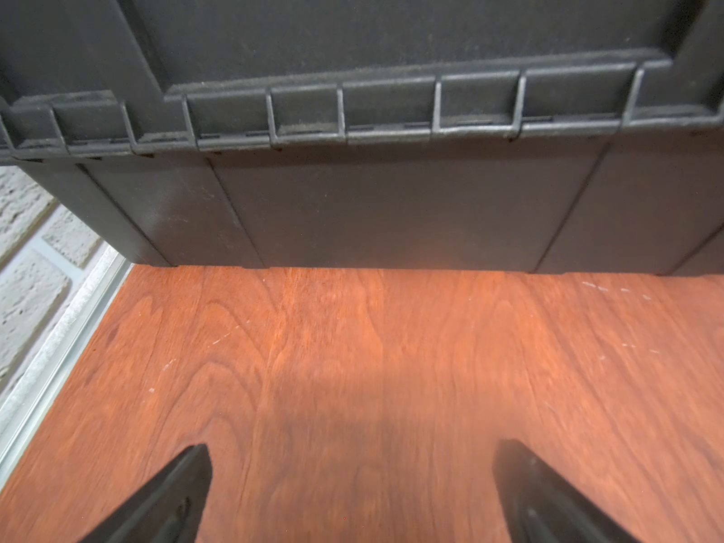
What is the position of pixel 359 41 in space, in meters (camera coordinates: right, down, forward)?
(-0.001, -0.067, 0.095)

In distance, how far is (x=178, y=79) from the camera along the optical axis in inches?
4.25

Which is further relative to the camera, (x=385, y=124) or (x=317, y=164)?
(x=317, y=164)

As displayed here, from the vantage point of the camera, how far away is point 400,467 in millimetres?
136

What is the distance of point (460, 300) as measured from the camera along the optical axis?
0.597ft

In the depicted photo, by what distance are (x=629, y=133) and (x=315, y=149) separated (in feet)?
0.348

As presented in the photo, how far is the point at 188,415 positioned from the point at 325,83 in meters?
0.166

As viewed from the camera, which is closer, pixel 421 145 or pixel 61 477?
pixel 421 145

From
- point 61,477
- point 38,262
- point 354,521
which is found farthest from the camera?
point 38,262

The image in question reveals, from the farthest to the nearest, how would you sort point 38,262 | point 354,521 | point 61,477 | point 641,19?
point 38,262 → point 61,477 → point 354,521 → point 641,19

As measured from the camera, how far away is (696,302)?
0.168 meters

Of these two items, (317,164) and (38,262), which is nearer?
(317,164)

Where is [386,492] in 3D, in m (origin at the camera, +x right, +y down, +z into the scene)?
(0.010, 0.090, 0.131)

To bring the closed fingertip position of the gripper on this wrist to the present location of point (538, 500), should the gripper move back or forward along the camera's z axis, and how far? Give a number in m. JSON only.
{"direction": "back", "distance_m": 0.022}

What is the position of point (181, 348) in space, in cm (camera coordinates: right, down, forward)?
(-11.2, 4.5, 18.6)

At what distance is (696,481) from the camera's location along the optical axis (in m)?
0.125

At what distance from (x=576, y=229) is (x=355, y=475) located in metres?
0.151

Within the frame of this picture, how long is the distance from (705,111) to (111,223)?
0.270 m

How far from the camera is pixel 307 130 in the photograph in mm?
108

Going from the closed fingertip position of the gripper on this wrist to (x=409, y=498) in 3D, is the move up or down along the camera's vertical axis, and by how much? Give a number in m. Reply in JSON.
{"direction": "down", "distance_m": 0.039}

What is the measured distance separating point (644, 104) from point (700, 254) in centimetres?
10.8

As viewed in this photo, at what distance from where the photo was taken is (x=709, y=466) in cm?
12.7

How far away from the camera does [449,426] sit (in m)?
0.144

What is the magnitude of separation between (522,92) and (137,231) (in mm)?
211

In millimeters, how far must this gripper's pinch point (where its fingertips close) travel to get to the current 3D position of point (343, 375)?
70

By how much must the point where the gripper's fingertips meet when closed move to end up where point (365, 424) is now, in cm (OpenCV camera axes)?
(0.3, 1.9, 5.3)

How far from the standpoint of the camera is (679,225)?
0.140 m
